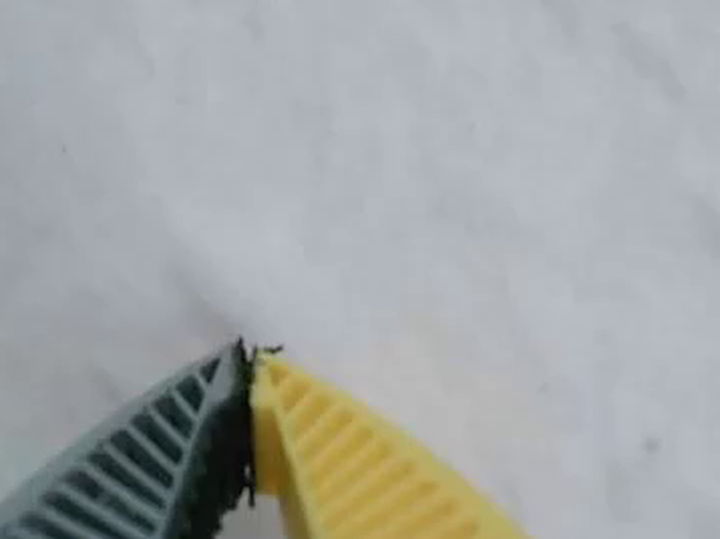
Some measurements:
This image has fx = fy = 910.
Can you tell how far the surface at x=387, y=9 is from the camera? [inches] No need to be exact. Close to 7 in.
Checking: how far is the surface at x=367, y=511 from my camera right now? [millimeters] Roughly 101 mm from the viewpoint.
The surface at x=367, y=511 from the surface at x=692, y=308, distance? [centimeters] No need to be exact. ~8 cm
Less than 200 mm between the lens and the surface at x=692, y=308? yes
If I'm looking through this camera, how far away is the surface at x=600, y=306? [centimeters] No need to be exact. Maybe 16 cm.
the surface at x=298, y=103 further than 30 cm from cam no
